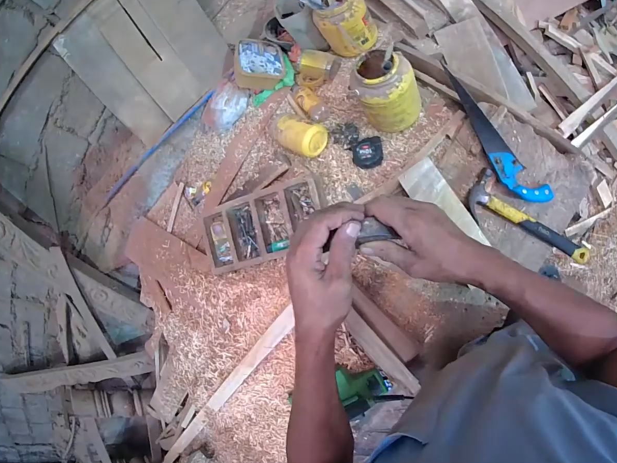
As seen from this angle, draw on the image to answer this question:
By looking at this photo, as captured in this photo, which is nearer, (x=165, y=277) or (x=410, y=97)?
(x=410, y=97)

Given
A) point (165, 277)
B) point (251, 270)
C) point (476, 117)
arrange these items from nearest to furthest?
point (476, 117)
point (251, 270)
point (165, 277)

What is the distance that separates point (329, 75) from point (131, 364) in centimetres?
142.9

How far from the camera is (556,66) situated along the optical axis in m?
0.747

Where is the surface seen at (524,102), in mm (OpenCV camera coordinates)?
(737, -461, 858)

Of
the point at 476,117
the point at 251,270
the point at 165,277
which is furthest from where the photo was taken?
the point at 165,277

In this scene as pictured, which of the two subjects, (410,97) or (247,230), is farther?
(247,230)

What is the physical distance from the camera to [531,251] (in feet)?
1.950

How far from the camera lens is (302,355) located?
13.38 inches

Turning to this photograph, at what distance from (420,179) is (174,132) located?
34.08 inches

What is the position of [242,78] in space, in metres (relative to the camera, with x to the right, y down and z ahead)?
(-0.236, -0.482, 0.931)

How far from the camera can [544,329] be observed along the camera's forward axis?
0.285 metres

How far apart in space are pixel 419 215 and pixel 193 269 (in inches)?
32.97

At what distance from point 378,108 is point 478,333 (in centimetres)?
57.5

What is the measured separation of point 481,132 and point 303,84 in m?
0.554

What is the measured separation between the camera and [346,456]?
0.346 metres

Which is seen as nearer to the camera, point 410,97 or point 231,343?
point 410,97

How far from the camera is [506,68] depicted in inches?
33.90

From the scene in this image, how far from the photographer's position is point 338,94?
901mm

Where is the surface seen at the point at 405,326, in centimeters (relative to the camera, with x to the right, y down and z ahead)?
(22.3, 23.0, 70.9)

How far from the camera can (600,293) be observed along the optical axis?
3.034ft

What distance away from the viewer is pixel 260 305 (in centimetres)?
86.3

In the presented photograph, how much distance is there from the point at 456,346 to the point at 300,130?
2.151ft
